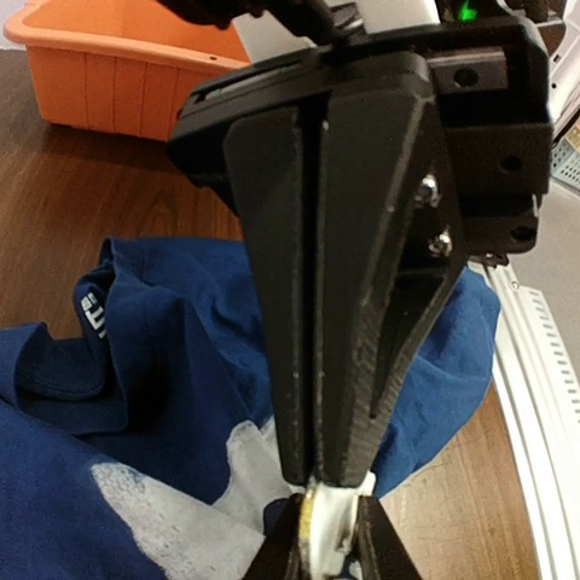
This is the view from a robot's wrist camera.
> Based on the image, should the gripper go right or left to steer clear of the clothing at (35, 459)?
right
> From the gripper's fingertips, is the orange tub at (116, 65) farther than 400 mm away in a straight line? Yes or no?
No
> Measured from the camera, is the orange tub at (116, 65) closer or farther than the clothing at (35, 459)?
farther
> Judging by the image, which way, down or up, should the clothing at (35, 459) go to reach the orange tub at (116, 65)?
up
